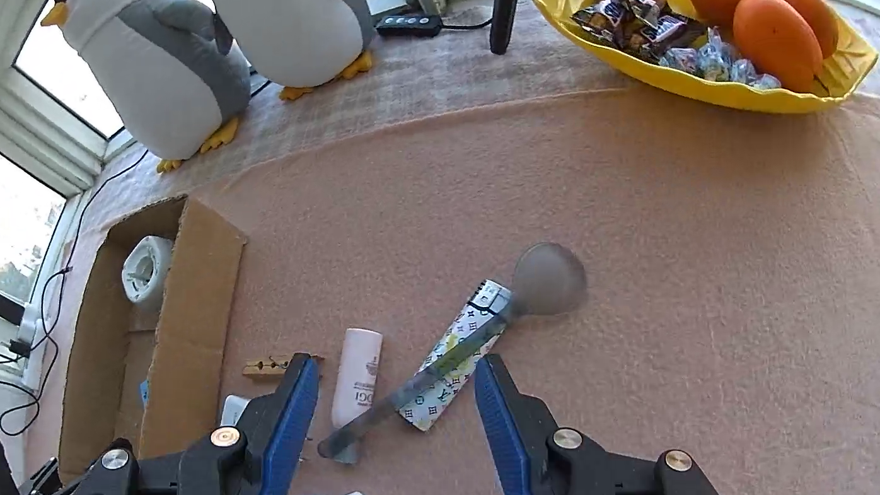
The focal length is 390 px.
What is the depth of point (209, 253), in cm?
25.6
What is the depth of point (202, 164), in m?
0.393
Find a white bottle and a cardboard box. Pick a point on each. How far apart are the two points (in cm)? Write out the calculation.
White bottle: at (360, 354), depth ≈ 19.7 cm
Cardboard box: at (121, 346), depth ≈ 31.1 cm
Offset in the image plane ≈ 25.6 cm
Depth offset = 31.1 - 19.7 = 11.4 cm
Straight-line distance = √(offset in the image plane² + depth offset²) = √(25.6² + 11.4²) = 28.0 cm
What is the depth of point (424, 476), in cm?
17.4
